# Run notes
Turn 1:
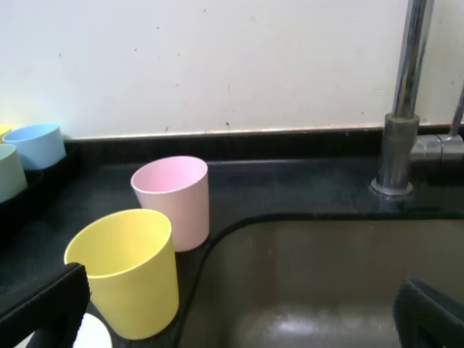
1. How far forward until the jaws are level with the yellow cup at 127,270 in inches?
3.2 inches
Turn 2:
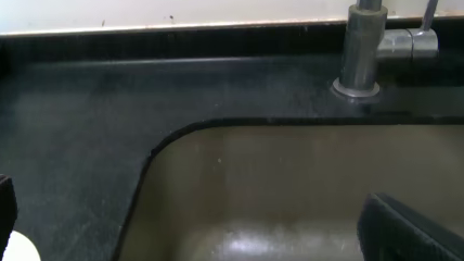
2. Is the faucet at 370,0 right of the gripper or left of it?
Right
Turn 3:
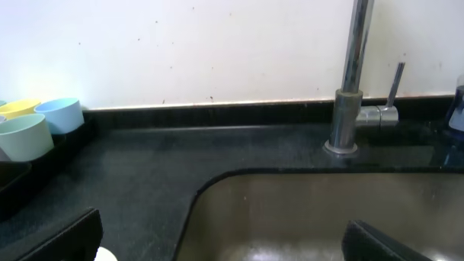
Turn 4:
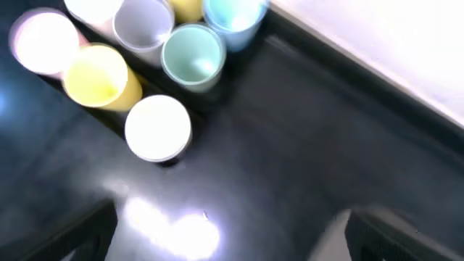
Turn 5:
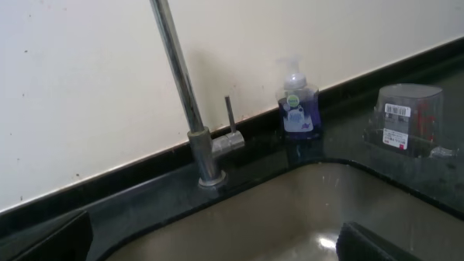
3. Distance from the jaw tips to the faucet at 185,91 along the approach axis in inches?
12.5 inches
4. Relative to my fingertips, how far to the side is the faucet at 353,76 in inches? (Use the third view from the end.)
Right 7.2 inches
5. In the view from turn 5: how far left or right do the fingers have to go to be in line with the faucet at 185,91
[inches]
Left 2.1 inches
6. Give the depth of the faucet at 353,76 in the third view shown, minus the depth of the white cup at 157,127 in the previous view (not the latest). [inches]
2.3 inches
